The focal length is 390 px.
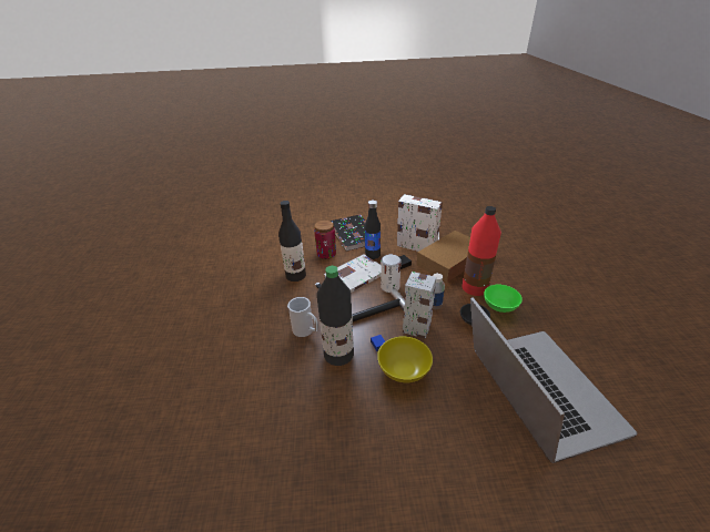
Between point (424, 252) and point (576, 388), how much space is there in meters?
0.645

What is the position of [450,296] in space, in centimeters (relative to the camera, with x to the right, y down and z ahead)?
(32.7, 10.4, 132.1)

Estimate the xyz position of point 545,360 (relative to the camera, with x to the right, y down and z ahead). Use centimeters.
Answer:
(52.8, 26.3, 107.8)

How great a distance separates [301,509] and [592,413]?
2.361 ft

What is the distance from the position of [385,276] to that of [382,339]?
242mm

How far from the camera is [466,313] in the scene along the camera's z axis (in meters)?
1.242

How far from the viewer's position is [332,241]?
4.843 feet

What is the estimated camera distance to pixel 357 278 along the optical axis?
4.554ft

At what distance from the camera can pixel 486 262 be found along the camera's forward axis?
1.234m

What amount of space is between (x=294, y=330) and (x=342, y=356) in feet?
0.630

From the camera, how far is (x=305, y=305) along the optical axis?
1.194 metres

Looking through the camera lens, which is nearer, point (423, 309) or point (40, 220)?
point (423, 309)

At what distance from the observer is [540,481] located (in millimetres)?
836

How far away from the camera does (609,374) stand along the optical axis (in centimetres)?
105.0

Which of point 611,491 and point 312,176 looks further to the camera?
point 312,176

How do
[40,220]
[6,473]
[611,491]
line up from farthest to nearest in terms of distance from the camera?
[40,220] → [6,473] → [611,491]

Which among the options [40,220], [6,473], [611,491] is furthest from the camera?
[40,220]

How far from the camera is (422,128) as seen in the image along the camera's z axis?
108.92 inches

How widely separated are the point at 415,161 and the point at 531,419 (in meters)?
1.702

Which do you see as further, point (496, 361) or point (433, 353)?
point (433, 353)

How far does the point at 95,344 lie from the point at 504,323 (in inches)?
49.86

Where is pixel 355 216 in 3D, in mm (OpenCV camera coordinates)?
(2, -220, 1733)

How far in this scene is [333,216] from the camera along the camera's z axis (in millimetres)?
1785
